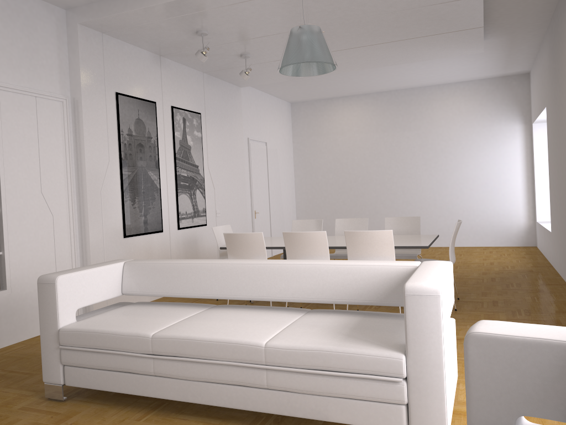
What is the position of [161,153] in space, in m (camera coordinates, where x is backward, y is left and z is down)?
(-6.77, 1.68, -0.68)

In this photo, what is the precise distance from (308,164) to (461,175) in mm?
3453

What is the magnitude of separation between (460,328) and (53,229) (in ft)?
13.9

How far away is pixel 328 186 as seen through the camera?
1157 centimetres

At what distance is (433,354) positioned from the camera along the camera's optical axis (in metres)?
2.33

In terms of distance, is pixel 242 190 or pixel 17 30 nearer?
pixel 17 30

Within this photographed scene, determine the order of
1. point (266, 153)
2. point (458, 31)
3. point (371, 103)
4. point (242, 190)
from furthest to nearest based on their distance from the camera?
point (371, 103) → point (266, 153) → point (242, 190) → point (458, 31)

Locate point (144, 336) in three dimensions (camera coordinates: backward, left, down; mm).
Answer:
(-2965, 838, 810)

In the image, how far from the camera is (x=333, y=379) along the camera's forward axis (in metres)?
2.52

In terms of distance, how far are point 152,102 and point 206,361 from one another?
4.62m

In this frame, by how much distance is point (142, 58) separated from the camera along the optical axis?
21.2ft

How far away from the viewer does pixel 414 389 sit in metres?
2.37

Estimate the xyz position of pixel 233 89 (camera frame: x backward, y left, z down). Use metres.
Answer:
(-8.81, 0.89, -2.02)

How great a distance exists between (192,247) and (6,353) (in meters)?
3.24

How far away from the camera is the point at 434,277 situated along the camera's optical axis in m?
2.50

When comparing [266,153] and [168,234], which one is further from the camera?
[266,153]

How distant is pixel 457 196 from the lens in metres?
10.5

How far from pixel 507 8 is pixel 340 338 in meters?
5.34

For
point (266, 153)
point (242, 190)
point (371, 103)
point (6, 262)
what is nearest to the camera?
point (6, 262)

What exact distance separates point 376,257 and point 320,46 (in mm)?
2149

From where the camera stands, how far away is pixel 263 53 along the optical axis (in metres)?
6.99

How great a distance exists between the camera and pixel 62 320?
3271 millimetres
